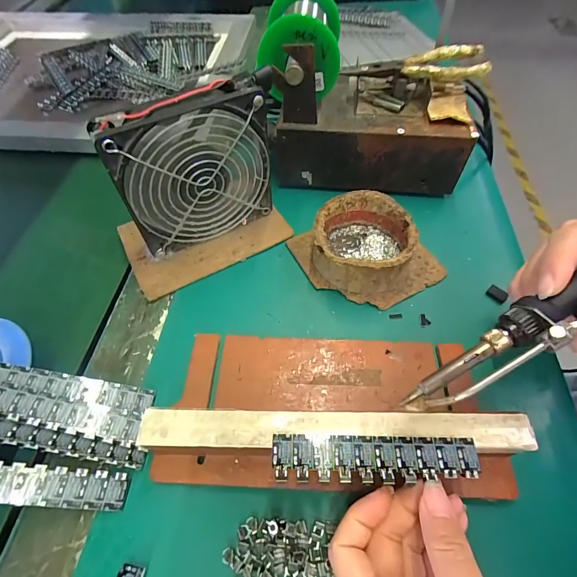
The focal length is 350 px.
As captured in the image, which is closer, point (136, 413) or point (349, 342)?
point (136, 413)

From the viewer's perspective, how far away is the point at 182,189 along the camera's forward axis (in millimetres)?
268

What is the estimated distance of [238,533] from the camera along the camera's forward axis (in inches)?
7.75

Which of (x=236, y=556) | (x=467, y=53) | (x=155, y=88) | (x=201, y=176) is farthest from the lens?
(x=155, y=88)

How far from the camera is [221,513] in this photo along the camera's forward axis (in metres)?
0.20

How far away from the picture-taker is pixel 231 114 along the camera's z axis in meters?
0.24

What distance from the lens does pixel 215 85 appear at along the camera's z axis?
0.24 m

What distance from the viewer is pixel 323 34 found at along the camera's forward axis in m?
0.27

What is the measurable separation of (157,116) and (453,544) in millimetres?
284

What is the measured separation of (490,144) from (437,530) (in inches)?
15.38

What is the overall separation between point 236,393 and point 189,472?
0.177 ft

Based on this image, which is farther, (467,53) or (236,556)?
(467,53)

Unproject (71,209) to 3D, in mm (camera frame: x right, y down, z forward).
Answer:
(-228, -83, 364)

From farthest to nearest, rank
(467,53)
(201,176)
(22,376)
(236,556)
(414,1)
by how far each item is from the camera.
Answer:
(414,1) → (467,53) → (201,176) → (22,376) → (236,556)

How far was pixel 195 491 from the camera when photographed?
20.8 centimetres

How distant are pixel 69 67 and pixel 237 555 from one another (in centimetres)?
65.0

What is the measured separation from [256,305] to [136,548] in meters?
0.17

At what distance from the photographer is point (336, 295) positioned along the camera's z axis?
29.1 cm

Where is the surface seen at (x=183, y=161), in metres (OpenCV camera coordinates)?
(-0.076, -0.092, 0.250)

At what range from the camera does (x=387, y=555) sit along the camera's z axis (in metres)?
0.18

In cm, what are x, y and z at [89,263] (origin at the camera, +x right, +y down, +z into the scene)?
(-18.7, -2.4, 32.4)

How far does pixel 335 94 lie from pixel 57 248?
30.7 centimetres

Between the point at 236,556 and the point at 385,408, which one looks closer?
the point at 236,556
